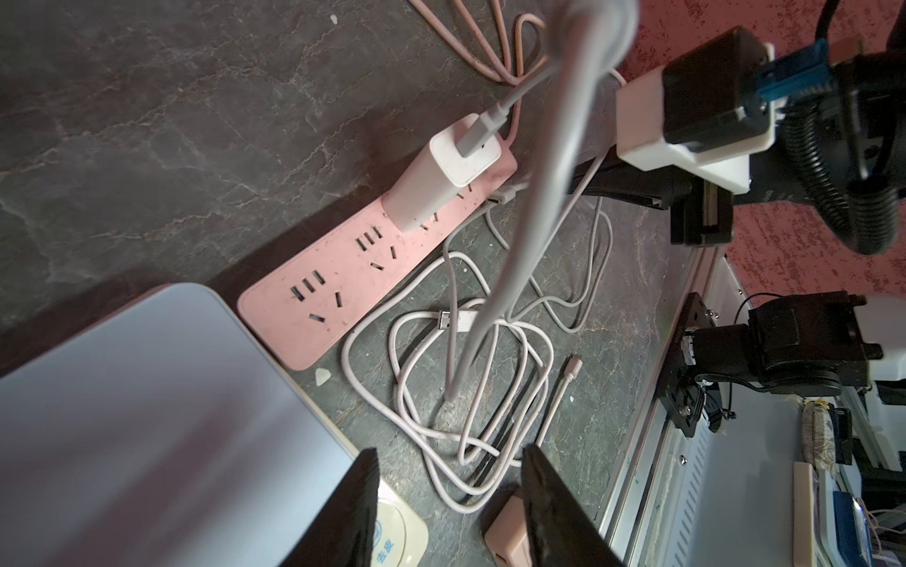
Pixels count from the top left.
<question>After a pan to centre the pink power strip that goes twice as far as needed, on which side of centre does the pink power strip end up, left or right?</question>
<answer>right</answer>
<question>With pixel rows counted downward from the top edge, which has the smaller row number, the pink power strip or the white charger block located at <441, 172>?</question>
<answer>the white charger block</answer>
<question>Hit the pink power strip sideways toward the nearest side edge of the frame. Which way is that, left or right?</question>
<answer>left</answer>
